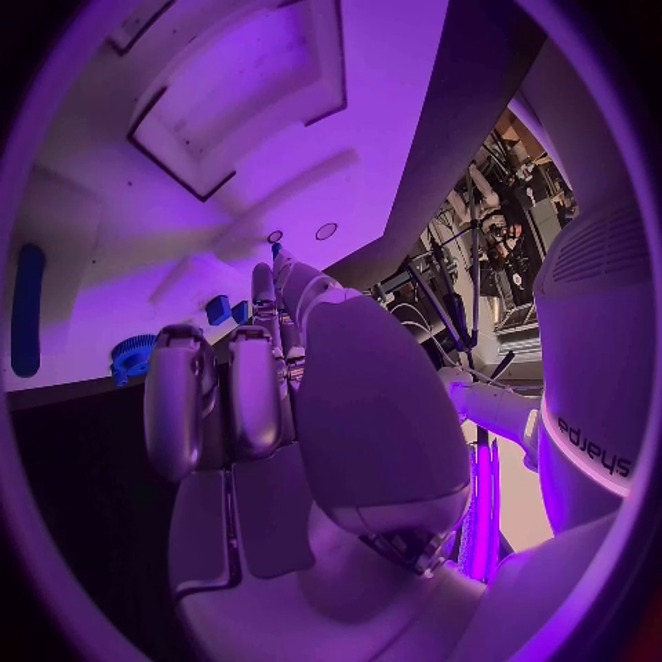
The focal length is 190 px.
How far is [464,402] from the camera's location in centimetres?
39.4

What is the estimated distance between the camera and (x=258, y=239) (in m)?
0.127

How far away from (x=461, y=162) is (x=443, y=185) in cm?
4.1

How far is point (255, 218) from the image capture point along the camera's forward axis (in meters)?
0.108

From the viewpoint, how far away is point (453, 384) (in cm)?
41.6

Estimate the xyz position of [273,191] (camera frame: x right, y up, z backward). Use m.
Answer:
(-0.032, 0.068, -0.098)

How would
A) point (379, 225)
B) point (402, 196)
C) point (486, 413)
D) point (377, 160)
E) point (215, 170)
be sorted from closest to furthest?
point (215, 170) < point (377, 160) < point (402, 196) < point (379, 225) < point (486, 413)

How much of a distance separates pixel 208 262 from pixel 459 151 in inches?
10.22

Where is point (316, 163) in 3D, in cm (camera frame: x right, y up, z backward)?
(-0.6, 8.1, -9.5)

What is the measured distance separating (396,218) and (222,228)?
0.221 m

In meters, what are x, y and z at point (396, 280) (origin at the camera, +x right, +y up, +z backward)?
(0.524, 0.297, -1.306)

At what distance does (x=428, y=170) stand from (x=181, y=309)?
0.272 m

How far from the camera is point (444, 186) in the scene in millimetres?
196

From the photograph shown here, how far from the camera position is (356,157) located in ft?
0.341

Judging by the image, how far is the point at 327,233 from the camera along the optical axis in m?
0.172

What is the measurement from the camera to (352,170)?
0.112 m

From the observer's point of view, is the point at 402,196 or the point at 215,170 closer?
the point at 215,170

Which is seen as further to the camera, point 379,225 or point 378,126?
point 379,225

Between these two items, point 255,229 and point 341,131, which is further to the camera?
point 255,229

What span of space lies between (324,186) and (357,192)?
0.042 meters

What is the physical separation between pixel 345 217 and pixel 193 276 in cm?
14.0

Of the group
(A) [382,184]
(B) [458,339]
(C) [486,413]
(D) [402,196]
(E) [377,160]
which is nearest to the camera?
(E) [377,160]

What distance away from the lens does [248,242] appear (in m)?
0.124
